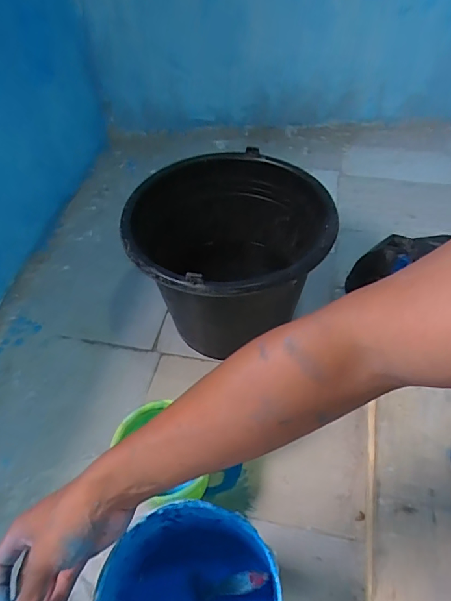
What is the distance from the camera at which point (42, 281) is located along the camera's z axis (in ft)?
3.21

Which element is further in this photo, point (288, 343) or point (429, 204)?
point (429, 204)

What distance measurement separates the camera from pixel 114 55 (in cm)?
121.6

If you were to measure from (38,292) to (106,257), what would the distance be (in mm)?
168

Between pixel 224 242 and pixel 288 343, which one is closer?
pixel 288 343

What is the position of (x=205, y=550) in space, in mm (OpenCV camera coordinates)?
(-26, 313, 550)

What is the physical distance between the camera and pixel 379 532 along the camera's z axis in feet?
1.79

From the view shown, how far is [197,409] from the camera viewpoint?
0.34m

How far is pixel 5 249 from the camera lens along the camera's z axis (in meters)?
0.90

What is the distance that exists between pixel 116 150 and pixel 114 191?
181mm

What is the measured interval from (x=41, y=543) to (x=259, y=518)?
36.5 cm

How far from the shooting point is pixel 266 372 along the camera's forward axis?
309 mm

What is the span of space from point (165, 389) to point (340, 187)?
2.323ft

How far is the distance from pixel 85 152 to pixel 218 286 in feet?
2.65

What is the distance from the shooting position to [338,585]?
0.58 meters

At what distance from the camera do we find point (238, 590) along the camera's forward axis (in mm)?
488

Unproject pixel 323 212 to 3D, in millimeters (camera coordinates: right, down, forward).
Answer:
(172, -153, 768)

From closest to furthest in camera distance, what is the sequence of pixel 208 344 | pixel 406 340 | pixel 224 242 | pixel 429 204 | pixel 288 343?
1. pixel 406 340
2. pixel 288 343
3. pixel 208 344
4. pixel 224 242
5. pixel 429 204

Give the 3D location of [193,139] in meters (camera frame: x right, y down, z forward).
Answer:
(-0.093, -0.467, 1.278)

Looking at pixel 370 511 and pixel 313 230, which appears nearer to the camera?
pixel 370 511

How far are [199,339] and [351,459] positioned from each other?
1.030ft

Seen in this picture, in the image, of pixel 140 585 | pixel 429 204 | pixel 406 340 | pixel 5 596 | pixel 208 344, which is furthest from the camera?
pixel 429 204

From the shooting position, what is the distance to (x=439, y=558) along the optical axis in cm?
52.8
